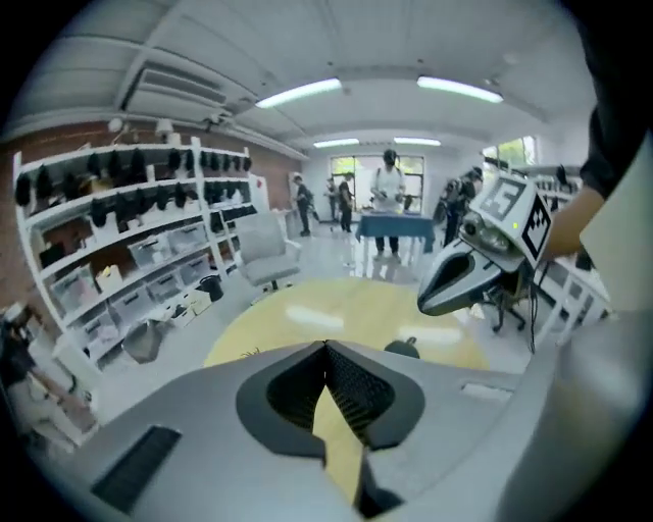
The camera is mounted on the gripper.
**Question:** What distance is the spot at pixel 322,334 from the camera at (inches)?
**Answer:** 12.9

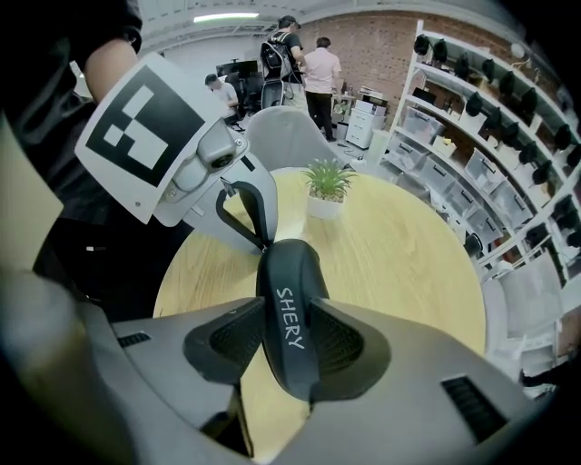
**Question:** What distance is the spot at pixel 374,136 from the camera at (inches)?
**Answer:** 65.7

